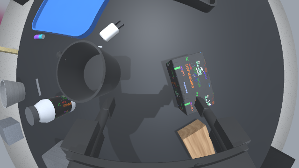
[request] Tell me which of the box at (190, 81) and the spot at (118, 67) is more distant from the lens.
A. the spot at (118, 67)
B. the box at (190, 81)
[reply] A. the spot at (118, 67)
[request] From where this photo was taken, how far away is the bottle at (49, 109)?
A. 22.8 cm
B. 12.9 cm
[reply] B. 12.9 cm
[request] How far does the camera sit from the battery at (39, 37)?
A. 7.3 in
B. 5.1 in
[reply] A. 7.3 in
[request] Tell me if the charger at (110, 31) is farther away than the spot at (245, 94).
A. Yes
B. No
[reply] B. No
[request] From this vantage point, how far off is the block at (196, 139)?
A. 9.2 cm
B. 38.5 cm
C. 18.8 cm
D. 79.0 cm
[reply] C. 18.8 cm
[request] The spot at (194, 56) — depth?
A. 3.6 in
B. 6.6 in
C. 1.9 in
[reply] B. 6.6 in
